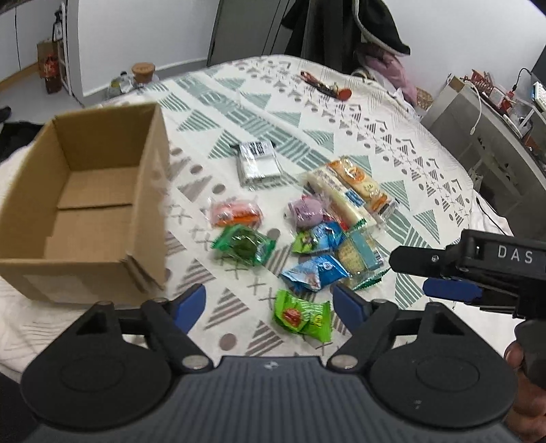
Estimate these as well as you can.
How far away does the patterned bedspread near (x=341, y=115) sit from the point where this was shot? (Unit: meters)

Roughly 0.517 m.

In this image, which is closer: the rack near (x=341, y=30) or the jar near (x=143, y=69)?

The rack.

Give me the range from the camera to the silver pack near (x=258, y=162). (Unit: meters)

Roughly 0.336 m.

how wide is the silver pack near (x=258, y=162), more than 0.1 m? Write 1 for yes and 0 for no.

0

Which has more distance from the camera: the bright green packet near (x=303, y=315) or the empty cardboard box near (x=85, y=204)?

The empty cardboard box.

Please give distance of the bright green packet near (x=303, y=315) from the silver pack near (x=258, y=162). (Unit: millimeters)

Roughly 212 mm.

